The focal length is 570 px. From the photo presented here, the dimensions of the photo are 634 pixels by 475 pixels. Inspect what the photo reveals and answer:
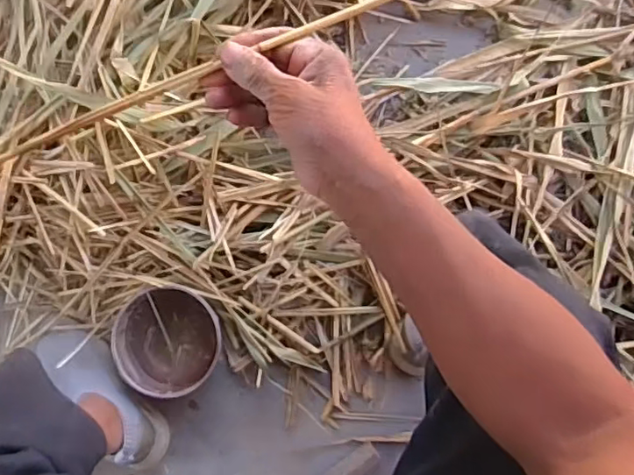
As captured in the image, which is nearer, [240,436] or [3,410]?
[3,410]

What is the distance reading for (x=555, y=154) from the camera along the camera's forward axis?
0.894 m

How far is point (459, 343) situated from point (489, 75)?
27.71 inches

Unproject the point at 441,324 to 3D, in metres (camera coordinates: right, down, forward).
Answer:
(0.082, 0.058, 0.383)

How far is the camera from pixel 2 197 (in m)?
0.818

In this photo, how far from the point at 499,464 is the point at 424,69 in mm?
693

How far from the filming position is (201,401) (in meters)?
0.913

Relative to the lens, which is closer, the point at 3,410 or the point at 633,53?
the point at 3,410

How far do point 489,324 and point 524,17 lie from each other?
777 millimetres

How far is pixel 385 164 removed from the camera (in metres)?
0.364

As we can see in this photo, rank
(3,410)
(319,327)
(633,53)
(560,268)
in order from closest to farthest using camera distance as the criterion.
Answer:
(3,410) → (560,268) → (319,327) → (633,53)

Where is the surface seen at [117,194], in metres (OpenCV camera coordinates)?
(-0.298, -0.064, 0.842)

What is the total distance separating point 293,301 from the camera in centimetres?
88.0

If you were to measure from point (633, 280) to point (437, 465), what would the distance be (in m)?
0.531

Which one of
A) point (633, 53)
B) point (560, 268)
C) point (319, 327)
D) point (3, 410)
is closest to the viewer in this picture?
point (3, 410)

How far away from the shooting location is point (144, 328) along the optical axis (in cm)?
88.6

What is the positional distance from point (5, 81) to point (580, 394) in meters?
0.793

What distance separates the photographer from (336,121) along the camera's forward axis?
36.0 cm

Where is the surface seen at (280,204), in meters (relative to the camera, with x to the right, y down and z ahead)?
(-0.057, -0.050, 0.875)

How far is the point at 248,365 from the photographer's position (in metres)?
0.876

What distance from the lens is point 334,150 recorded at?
1.185ft

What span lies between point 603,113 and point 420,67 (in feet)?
0.967

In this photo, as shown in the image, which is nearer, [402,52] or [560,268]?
[560,268]
